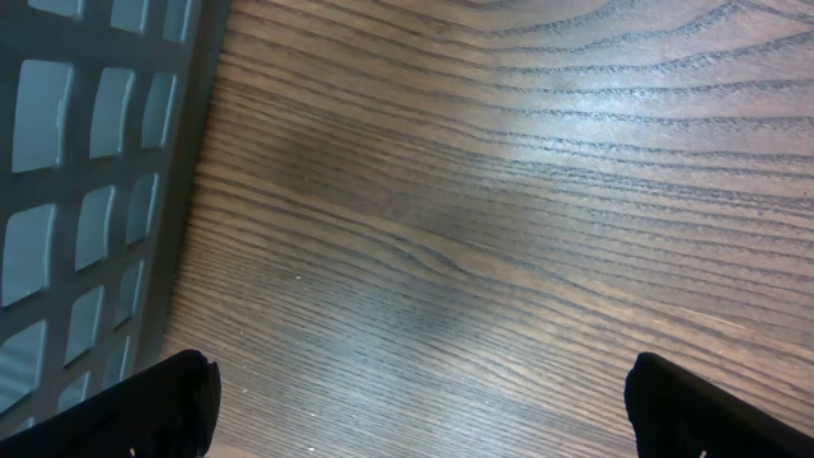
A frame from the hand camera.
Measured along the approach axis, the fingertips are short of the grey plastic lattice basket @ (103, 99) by 4 centimetres.
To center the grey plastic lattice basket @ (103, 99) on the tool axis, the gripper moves 8 centimetres left and 6 centimetres up.
